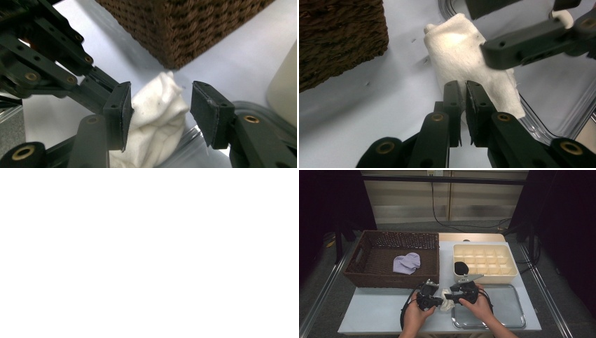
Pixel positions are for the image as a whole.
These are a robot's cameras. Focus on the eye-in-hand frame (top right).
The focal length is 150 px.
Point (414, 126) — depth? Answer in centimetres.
It's roughly 12 cm from the lens.

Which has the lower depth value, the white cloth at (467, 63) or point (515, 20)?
The white cloth at (467, 63) is nearer.

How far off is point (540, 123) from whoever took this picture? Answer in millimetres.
Point (540, 123) sits about 146 mm away.

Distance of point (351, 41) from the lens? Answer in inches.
4 in.

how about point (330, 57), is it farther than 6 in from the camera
No

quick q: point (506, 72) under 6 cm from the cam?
No

